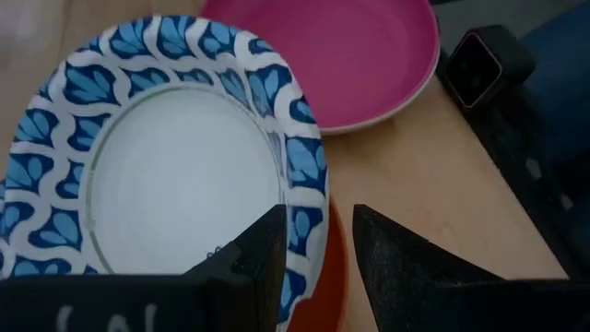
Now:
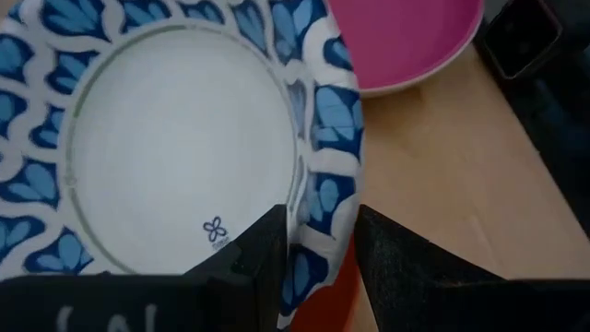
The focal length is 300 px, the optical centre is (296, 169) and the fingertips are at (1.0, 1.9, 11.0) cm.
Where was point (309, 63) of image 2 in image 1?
[279, 120]
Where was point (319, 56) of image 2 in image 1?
[286, 114]
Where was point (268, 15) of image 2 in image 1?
[246, 80]
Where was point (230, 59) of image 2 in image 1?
[222, 112]
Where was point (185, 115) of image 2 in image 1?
[186, 160]
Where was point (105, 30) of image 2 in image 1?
[116, 97]
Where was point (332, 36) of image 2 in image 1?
[296, 97]
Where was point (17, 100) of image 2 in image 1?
[44, 161]
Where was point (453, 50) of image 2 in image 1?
[416, 88]
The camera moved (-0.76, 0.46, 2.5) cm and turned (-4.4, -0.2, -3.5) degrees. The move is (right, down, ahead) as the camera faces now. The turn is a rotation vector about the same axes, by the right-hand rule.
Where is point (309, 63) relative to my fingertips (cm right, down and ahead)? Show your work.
In image 1: (279, 120)
Lens distortion: small
With the camera's turn undone = (279, 120) rotated by (4.4, 0.2, 3.5) degrees = (284, 95)
Parallax in y = 95 - 63 = 32 px
Pixels from centre = 95 - 169 = -74 px
Depth = (focal length * move down - pixels from centre * move ahead) / parallax = (300 * 0.46 - (-74) * 2.5) / 32 = (138 - (-185)) / 32 = 323 / 32 = 10.1 cm
Right of the camera = (x - centre x) * depth / focal length = (309 - 296) * 10.1 / 300 = 0.4 cm
Down from the camera = (y - centre y) * depth / focal length = (63 - 169) * 10.1 / 300 = -3.6 cm
From the fingertips = (right, down, depth) - fingertips = (0.4, -3.6, 10.1) - (1.0, 1.9, 11.0) = (-0.6, -5.5, -0.9) cm
Between the fingers? no
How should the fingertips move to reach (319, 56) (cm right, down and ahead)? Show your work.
In image 1: (286, 114)
Lens distortion: small
With the camera's turn undone = (286, 114) rotated by (4.4, 0.2, 3.5) degrees = (291, 89)
Parallax in y = 89 - 56 = 33 px
Pixels from centre = 89 - 169 = -80 px
Depth = (focal length * move down - pixels from centre * move ahead) / parallax = (300 * 0.46 - (-80) * 2.5) / 33 = (138 - (-200)) / 33 = 338 / 33 = 10.2 cm
Right of the camera = (x - centre x) * depth / focal length = (319 - 296) * 10.2 / 300 = 0.8 cm
Down from the camera = (y - centre y) * depth / focal length = (56 - 169) * 10.2 / 300 = -3.8 cm
From the fingertips = (right, down, depth) - fingertips = (0.8, -3.8, 10.2) - (1.0, 1.9, 11.0) = (-0.2, -5.7, -0.8) cm
Between the fingers? no
